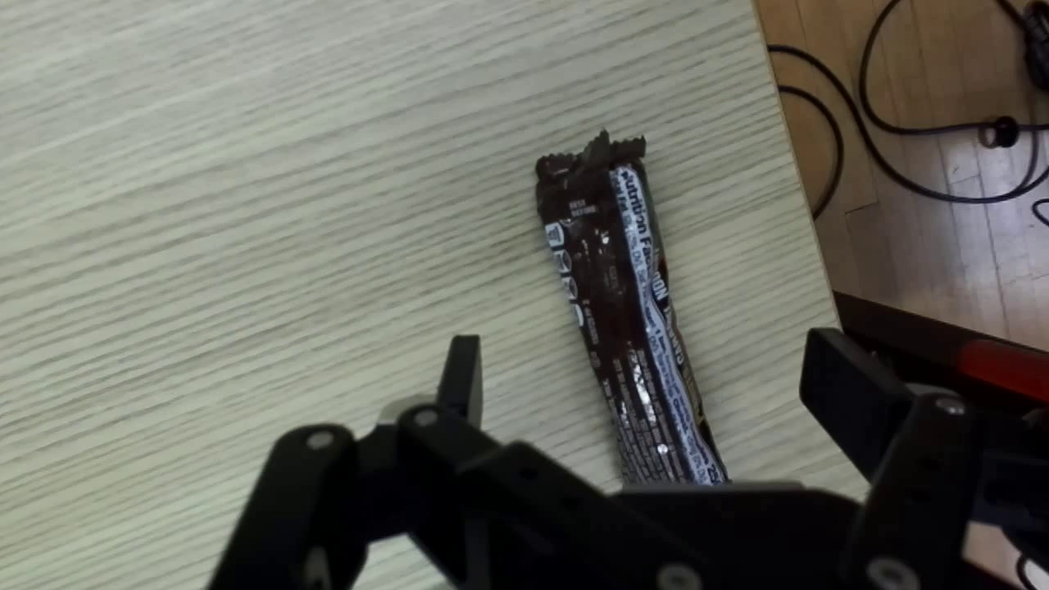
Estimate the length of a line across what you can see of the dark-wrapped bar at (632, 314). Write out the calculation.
True span: about 2.9 cm
Opposite edges: (578, 328), (672, 304)
Apparent span = sqrt((672 - 578)^2 + (328 - 304)^2) = 97 px
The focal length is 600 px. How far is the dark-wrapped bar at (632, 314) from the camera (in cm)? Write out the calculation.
Depth = focal length * true span / apparent span = 600 * 2.9 / 97 = 17.9 cm
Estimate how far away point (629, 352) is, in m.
0.18
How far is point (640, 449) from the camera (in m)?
0.19
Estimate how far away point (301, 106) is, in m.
0.18
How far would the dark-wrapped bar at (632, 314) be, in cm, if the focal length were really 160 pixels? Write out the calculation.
Depth = focal length * true span / apparent span = 160 * 2.9 / 97 = 4.8 cm
